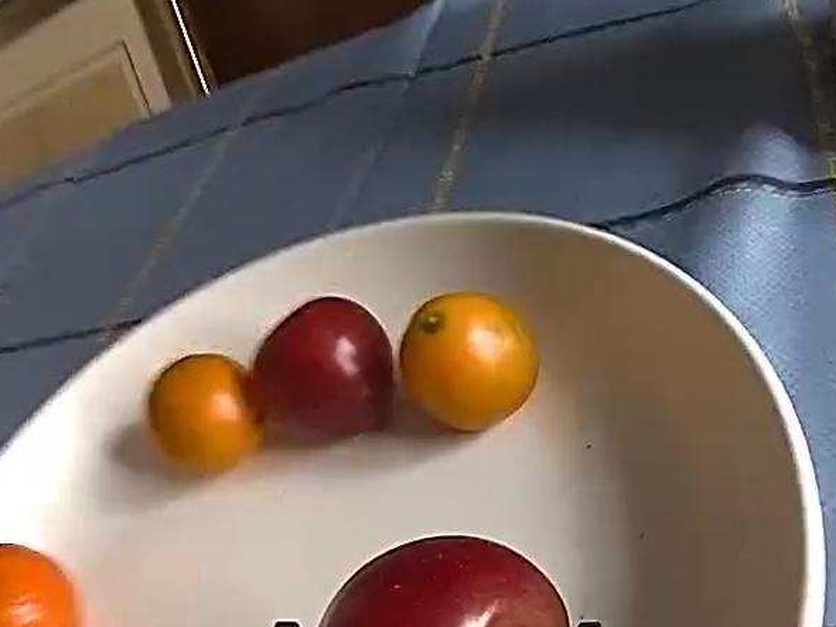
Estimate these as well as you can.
Can you confirm whether the orange-yellow fruit near column 463, row 354 is narrower than 2 cm? -> No
I need the white plate near column 651, row 476 at the orange-yellow fruit near column 463, row 354. Do I move it left or right in the picture? -> Left
The white plate near column 651, row 476 is the goal: which vertical direction on screen gets the orange-yellow fruit near column 463, row 354 there? -> Down
